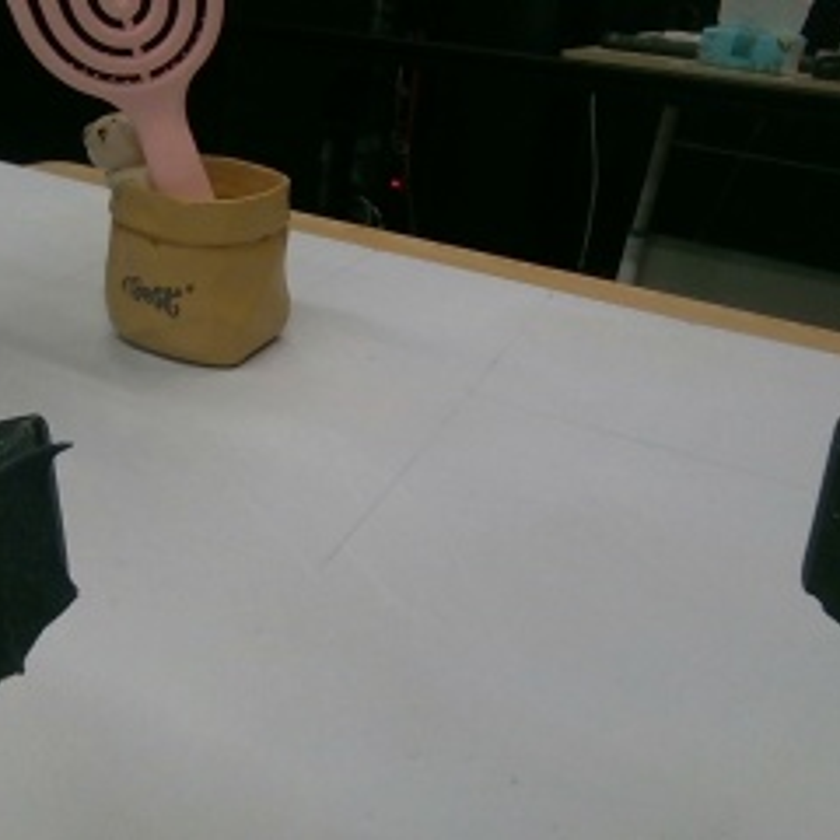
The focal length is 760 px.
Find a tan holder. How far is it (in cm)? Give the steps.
Position in the image: (197, 281)
Endpoints: (110, 262), (285, 262)
Size in the image = 285 - 110 = 175 px
True size ≈ 7.6 cm
Depth = focal length × true size / size in the image = 760 × 7.6 / 175 = 33.0 cm
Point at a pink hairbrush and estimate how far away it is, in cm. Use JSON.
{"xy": [127, 40], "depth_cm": 28.7}
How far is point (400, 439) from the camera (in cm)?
30.1
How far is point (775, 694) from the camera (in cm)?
20.4
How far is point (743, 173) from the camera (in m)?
1.503
